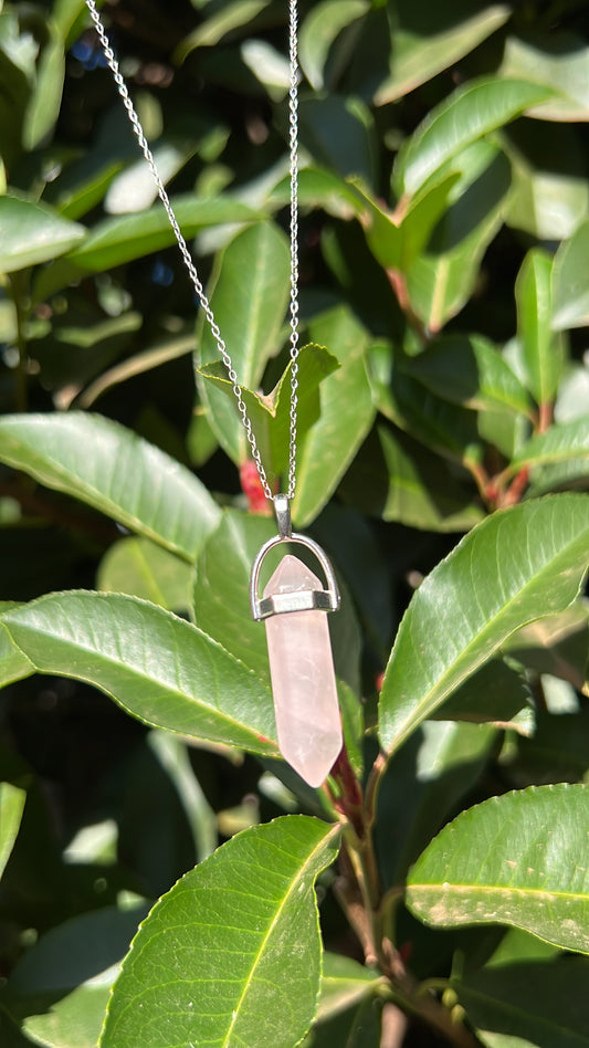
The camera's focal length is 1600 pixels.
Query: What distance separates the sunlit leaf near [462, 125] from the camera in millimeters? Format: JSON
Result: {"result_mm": 295}
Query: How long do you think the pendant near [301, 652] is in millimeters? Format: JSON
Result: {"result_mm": 43}
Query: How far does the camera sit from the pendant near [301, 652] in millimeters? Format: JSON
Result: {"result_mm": 234}
